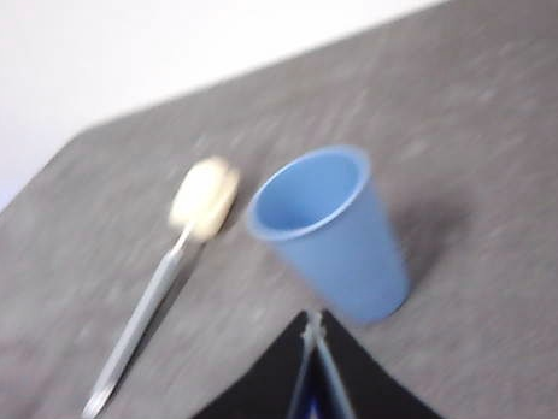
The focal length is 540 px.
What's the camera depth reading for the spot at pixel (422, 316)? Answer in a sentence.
The spot at pixel (422, 316) is at a depth of 358 mm.
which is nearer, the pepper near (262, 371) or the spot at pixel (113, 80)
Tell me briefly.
I don't see the pepper anywhere in the frame.
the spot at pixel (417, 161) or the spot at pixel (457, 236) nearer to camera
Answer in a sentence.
Between the spot at pixel (417, 161) and the spot at pixel (457, 236), the one more in the foreground is the spot at pixel (457, 236).
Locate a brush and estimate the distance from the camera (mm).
(170, 269), 550 mm
